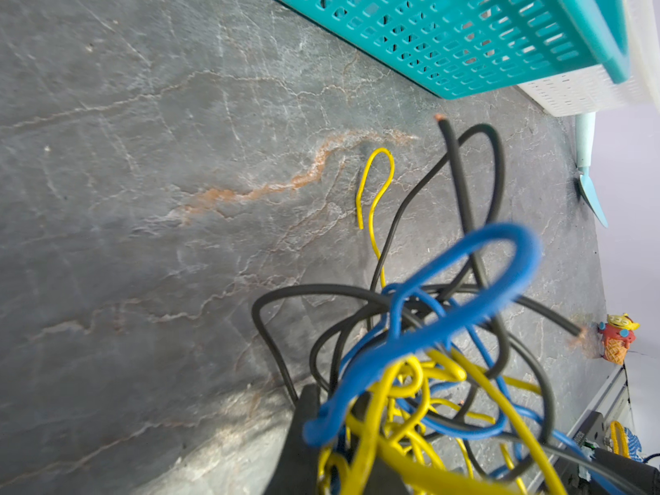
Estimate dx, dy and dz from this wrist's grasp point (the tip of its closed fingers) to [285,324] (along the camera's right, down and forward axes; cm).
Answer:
(-2.1, -1.4, 4.4)

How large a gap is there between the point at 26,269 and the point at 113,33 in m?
0.087

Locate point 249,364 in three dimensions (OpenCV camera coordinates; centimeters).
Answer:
(-3.6, 5.0, 12.7)

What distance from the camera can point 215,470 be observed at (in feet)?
0.378

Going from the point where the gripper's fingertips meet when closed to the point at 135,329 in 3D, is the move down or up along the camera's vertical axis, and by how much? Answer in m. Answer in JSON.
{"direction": "up", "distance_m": 0.021}

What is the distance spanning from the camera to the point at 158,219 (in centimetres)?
11.1

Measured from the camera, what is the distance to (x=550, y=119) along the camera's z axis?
1.338ft

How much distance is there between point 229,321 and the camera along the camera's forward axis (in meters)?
0.123

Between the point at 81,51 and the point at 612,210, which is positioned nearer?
the point at 81,51

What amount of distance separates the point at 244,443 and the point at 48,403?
0.071 metres

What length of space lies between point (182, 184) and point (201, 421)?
92 mm

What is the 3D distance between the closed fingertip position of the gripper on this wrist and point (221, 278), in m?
0.066

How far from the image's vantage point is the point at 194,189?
12.0 centimetres

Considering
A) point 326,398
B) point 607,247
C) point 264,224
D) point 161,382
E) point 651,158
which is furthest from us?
point 607,247

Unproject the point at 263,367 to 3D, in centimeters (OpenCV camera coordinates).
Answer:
(-3.1, 5.2, 13.0)

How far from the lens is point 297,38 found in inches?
6.19

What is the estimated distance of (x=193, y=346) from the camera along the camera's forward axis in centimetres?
11.4

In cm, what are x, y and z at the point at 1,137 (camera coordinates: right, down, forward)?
(-10.5, -3.3, 8.8)

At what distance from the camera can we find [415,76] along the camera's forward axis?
20.3 centimetres

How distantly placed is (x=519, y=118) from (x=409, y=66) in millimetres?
229

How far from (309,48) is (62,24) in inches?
4.35

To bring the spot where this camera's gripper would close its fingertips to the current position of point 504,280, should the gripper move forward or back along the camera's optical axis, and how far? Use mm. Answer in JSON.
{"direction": "back", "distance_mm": 35}

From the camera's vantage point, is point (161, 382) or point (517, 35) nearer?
point (161, 382)

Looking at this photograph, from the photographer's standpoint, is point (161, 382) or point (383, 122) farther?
point (383, 122)

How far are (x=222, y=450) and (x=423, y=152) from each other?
21.4cm

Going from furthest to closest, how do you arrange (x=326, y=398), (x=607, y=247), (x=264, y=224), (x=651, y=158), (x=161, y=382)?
(x=607, y=247)
(x=651, y=158)
(x=264, y=224)
(x=161, y=382)
(x=326, y=398)

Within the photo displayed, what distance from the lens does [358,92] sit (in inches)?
7.14
